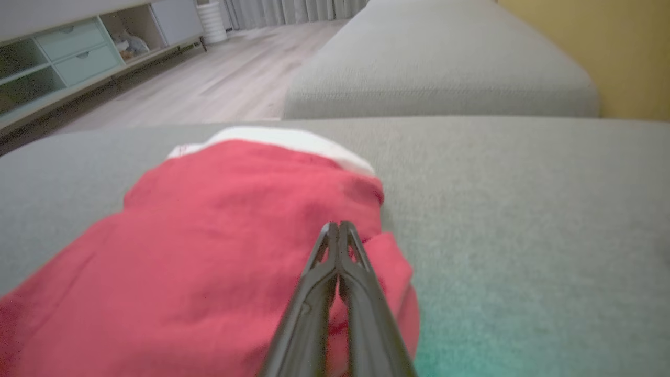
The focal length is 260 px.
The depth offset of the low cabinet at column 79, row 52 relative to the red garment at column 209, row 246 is 1.40 metres.
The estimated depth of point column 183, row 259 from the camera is 0.10 metres.
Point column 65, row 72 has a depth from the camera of 1.45 metres.
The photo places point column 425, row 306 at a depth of 0.11 metres.
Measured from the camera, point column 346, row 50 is 0.54 metres away.
